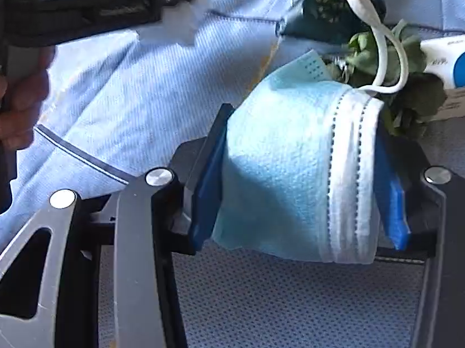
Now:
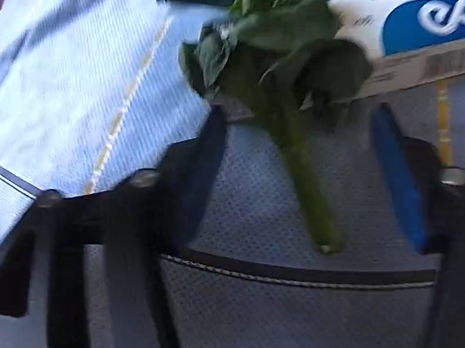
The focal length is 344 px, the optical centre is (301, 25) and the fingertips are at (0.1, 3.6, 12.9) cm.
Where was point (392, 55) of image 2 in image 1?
[461, 88]
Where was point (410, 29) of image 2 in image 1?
out of view
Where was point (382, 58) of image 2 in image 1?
[453, 90]
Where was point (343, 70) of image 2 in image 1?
[428, 97]
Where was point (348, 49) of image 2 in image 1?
[433, 81]
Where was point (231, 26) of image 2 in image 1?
[348, 58]
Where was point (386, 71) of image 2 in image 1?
[455, 101]
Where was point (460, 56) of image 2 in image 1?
out of view
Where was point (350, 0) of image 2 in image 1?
[430, 44]
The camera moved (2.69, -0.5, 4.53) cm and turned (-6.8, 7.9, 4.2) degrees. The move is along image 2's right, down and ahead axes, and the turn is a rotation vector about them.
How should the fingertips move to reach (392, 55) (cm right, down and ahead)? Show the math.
In image 1: (461, 88)
Lens distortion: too large to triangulate
Depth ≈ 14.5 cm
Right of the camera ≈ 4.0 cm
Down from the camera ≈ 1.3 cm
From the fingertips = (right, down, depth) - fingertips = (4.0, 1.3, 14.5) - (0.1, 3.6, 12.9) = (3.9, -2.3, 1.6) cm
Between the fingers? no
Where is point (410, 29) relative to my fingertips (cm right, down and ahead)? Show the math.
In image 1: out of view, so can't triangulate
Depth ≈ 15.3 cm
Right of the camera ≈ 5.0 cm
Down from the camera ≈ 0.2 cm
From the fingertips = (right, down, depth) - fingertips = (5.0, 0.2, 15.3) - (0.1, 3.6, 12.9) = (4.9, -3.4, 2.4) cm
Between the fingers? no
